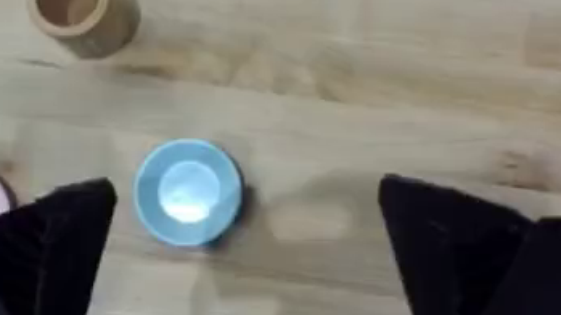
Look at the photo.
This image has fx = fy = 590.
Report the depth value at the spot at pixel (351, 302). Give it in metres.

0.427

Report the depth value at the spot at pixel (536, 113). Give it in metres.

0.441

Report the depth value at the spot at pixel (404, 12). Give it in metres.

0.449

Report the depth value at the spot at pixel (156, 135). Give it in metres.

0.438

Report the depth value at the spot at pixel (286, 153). Give it in metres.

0.437

Report the depth value at the spot at pixel (285, 278). Give it in metres.

0.428

How far is the spot at pixel (466, 23) from me, looking through this camera in metres?

0.448

distance the spot at pixel (351, 302) and the spot at pixel (285, 278)
Give it in metres.

0.050

